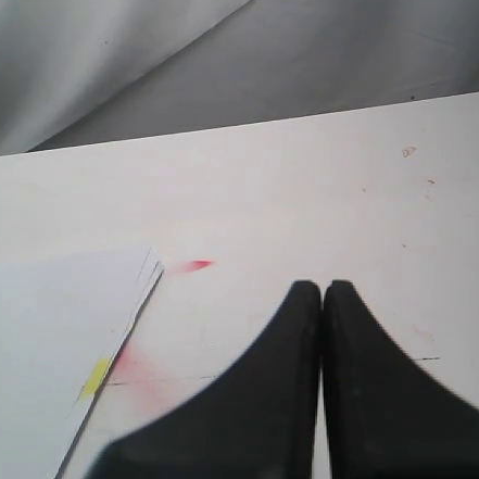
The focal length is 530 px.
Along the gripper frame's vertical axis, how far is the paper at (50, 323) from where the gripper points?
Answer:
Move 16.3 centimetres down.
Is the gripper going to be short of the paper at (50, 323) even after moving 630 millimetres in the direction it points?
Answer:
no
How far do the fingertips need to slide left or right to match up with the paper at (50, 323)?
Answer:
Best guess: 20.2 centimetres to the left.
